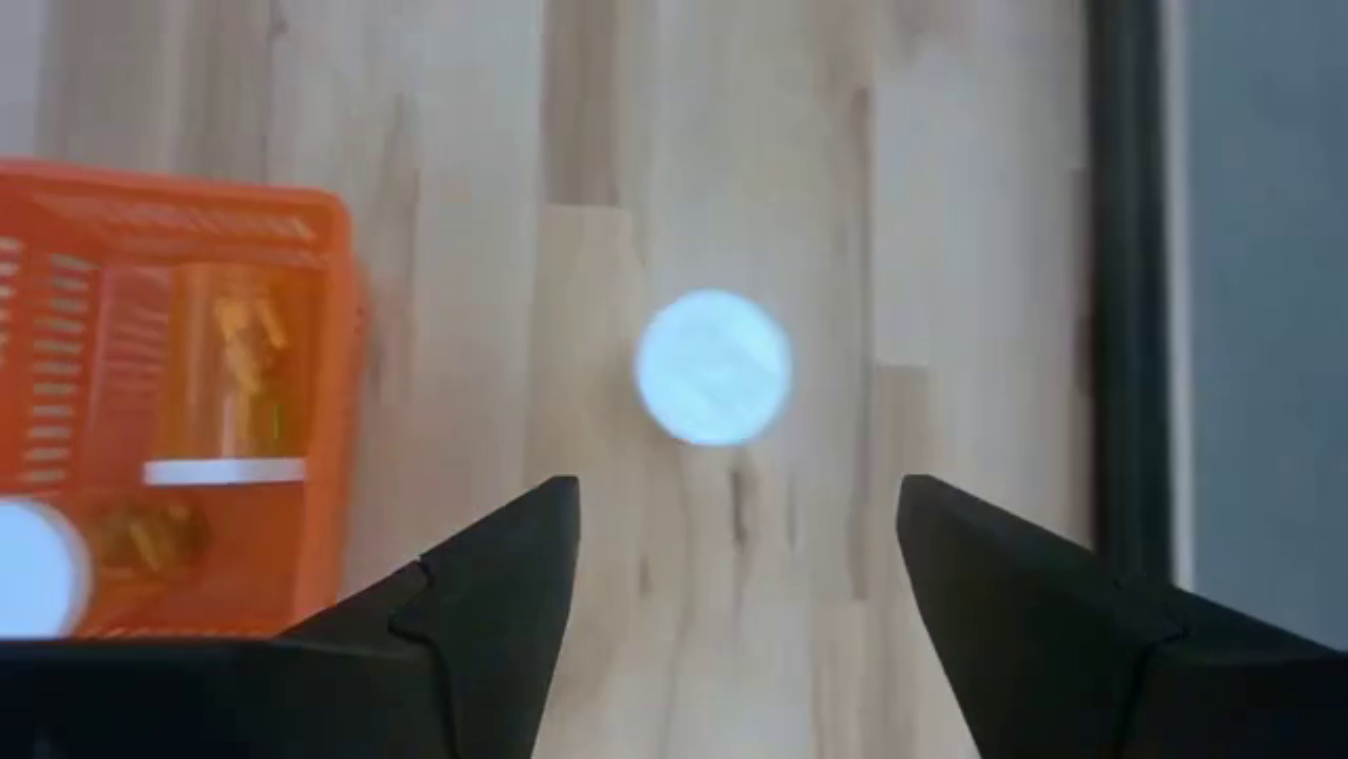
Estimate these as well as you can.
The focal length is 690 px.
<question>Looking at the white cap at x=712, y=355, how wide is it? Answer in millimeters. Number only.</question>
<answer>44</answer>
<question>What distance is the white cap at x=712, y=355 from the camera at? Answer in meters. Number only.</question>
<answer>0.195</answer>
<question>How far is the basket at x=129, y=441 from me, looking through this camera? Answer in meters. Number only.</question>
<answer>0.235</answer>
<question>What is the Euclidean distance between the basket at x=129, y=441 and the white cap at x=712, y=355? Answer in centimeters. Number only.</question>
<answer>20.6</answer>
